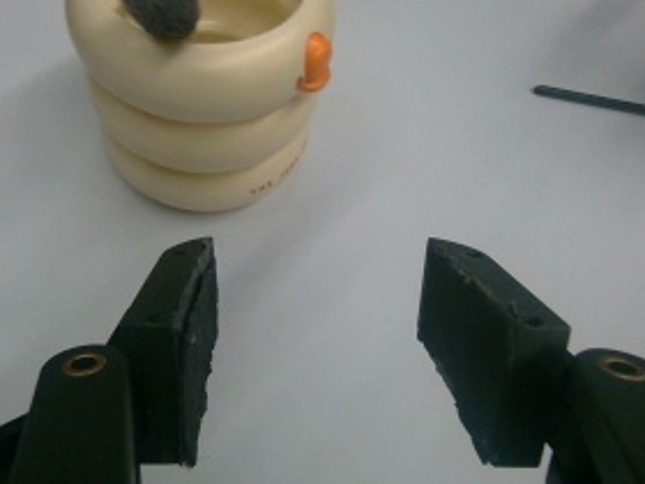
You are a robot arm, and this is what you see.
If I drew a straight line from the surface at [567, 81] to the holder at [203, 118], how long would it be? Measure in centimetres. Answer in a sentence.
The segment joining the surface at [567, 81] and the holder at [203, 118] has a length of 26.3cm.

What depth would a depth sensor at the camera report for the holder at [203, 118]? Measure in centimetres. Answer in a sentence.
From where the picture was taken, the holder at [203, 118] is about 17.7cm away.

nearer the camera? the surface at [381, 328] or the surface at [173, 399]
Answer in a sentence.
Of the surface at [381, 328] and the surface at [173, 399], the shallower in depth is the surface at [173, 399].

